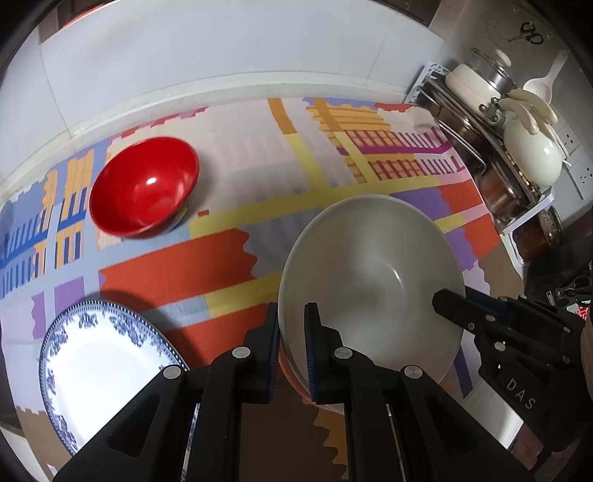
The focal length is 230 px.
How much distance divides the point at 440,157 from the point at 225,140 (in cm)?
43.6

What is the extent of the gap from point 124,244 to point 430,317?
305 mm

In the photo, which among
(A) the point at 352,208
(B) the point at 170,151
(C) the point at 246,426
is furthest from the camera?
(B) the point at 170,151

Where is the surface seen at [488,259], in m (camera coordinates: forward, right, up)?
(0.302, 0.354, -0.013)

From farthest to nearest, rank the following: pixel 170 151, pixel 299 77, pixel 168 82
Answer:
pixel 299 77 → pixel 168 82 → pixel 170 151

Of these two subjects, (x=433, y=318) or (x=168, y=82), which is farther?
(x=168, y=82)

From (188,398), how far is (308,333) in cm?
5.5

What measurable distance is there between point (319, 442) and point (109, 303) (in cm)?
23.9

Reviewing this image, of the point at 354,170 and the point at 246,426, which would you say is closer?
the point at 246,426

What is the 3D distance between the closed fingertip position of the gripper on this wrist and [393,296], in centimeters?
8.2

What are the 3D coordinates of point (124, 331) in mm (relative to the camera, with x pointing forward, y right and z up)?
(152, -150, -70)

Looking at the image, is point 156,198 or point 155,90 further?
point 155,90

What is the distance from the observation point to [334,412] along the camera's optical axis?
0.585 feet

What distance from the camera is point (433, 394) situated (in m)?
0.053

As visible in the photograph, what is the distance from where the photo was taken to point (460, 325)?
0.373 feet

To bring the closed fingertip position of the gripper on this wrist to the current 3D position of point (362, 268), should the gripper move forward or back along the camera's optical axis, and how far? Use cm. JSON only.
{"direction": "forward", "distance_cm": 3.2}

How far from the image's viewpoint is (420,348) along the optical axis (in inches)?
5.39

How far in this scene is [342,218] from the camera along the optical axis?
0.139 metres

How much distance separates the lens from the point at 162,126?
0.268 metres

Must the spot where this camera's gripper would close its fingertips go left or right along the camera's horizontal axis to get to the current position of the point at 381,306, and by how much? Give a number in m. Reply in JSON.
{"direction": "right", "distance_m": 0.066}

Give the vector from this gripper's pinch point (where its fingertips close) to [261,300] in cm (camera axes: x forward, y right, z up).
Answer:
(8.2, -3.1, -1.1)

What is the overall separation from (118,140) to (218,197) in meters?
0.220

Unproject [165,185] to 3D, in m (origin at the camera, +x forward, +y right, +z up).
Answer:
(0.219, -0.144, 0.075)

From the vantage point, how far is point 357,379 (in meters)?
0.062

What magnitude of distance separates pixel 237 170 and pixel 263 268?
0.135 metres

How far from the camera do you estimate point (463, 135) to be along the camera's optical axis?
34.5 cm

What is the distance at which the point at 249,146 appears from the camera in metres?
0.289
